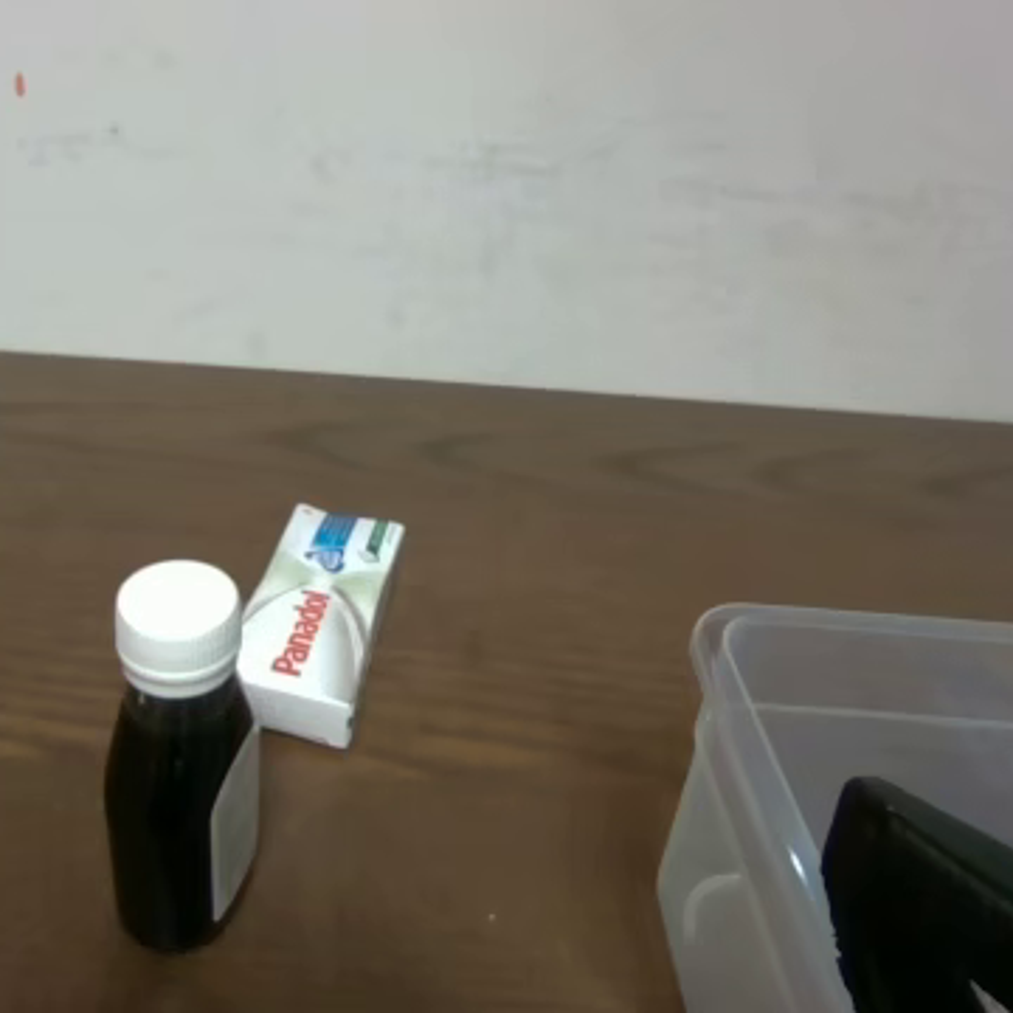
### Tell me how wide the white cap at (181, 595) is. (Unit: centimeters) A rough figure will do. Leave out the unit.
3

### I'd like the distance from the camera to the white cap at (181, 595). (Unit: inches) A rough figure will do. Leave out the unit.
9

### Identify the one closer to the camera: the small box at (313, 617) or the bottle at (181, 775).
bottle

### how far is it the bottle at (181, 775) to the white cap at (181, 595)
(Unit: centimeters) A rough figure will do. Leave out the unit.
4

